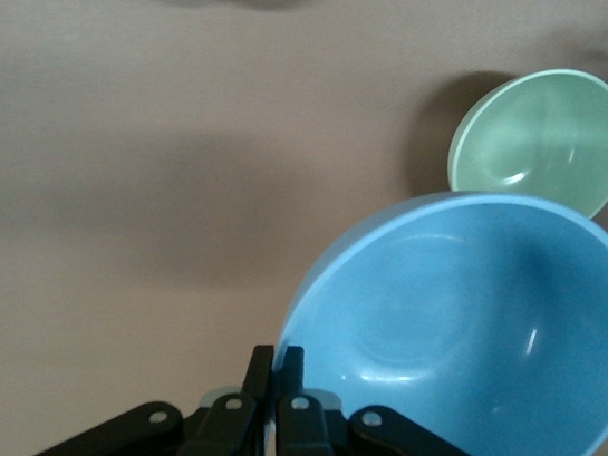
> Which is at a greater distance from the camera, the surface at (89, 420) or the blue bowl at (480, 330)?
I'd go with the surface at (89, 420).
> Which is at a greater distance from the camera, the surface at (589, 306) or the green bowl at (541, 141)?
I'd go with the green bowl at (541, 141).
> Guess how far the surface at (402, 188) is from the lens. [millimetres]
It's 375 millimetres away.
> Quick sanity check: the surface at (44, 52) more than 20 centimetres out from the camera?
Yes
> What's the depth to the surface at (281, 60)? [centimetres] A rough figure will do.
The surface at (281, 60) sits about 33 centimetres away.
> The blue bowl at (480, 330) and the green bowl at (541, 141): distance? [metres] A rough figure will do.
About 0.23 metres, straight-line.
